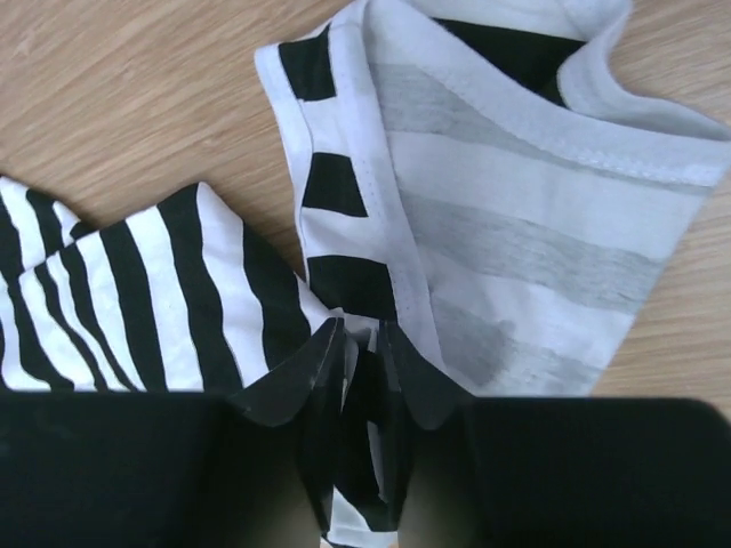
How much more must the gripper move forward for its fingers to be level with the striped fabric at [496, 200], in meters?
0.027 meters.
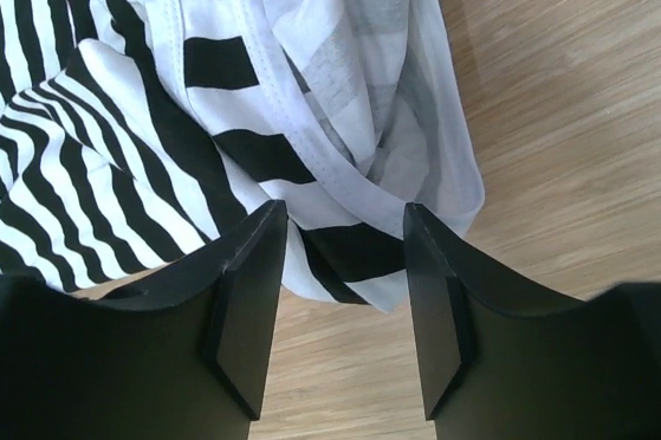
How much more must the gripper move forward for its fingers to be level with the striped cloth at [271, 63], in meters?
0.051 meters.
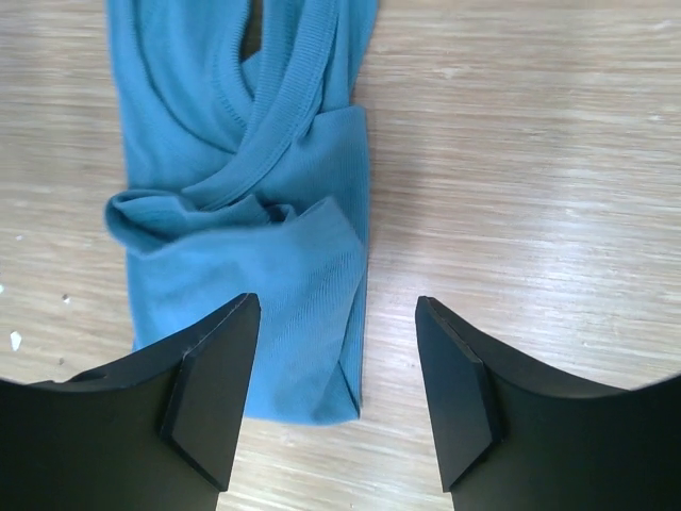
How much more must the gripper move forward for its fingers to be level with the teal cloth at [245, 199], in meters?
0.085 meters.
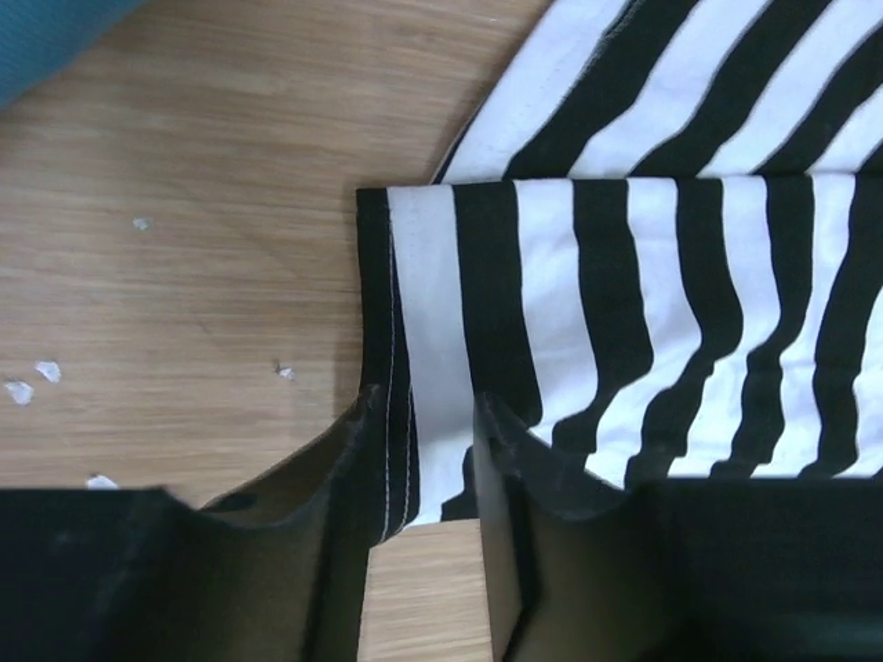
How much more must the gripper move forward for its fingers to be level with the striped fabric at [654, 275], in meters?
0.051 meters.
